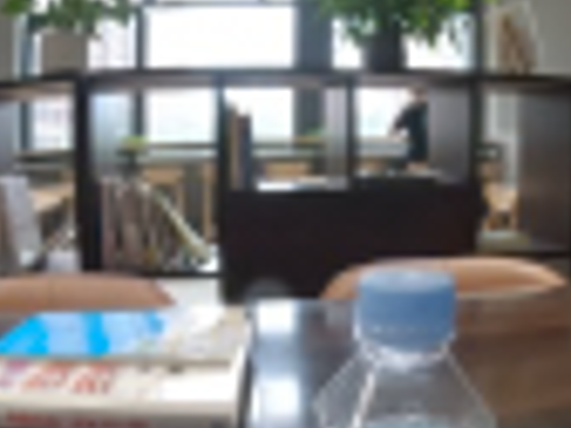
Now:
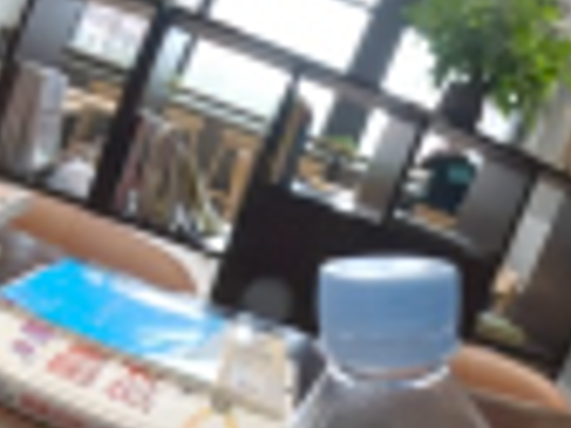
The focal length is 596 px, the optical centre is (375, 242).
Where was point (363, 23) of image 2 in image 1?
[290, 18]
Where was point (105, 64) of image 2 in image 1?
[59, 154]
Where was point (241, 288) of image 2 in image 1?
[239, 293]
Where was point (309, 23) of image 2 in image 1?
[240, 38]
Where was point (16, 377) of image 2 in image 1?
out of view
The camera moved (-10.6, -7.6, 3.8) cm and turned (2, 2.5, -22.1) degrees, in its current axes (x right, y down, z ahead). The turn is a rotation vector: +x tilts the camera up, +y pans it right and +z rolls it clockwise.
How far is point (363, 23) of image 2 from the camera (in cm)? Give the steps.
In image 1: (290, 18)
Lens distortion: too large to triangulate
Estimated depth ≈ 609.9 cm
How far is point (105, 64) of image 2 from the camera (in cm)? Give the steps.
In image 1: (59, 154)
Lens distortion: too large to triangulate
Estimated depth ≈ 566.6 cm
